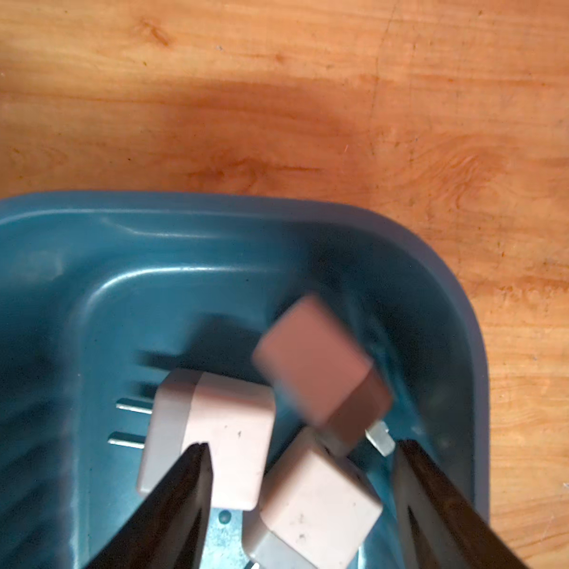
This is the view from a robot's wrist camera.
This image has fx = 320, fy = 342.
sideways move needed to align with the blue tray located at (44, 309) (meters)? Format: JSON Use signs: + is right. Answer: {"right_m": -0.103}
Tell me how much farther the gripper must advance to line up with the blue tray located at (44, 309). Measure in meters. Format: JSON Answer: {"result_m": 0.044}
